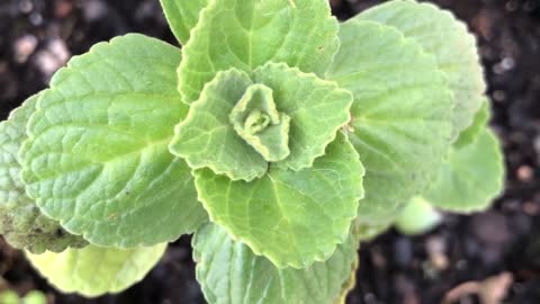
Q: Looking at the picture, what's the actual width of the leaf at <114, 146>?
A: about 58 mm
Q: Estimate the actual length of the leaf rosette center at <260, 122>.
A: about 52 mm
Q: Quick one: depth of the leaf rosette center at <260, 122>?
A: about 327 mm
